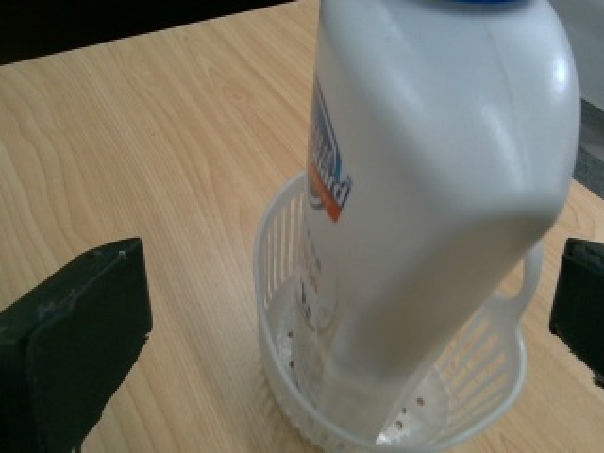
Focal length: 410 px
(1) I need to know if the white soap bottle located at x=442, y=189 is closer than 4.4 centimetres to the camera.
Solution: No.
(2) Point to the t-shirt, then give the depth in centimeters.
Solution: Not in frame.
(3) Where in the image can you see the small white slotted basket?
Solution: x=482, y=370
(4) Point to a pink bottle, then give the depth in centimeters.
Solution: Not in frame.
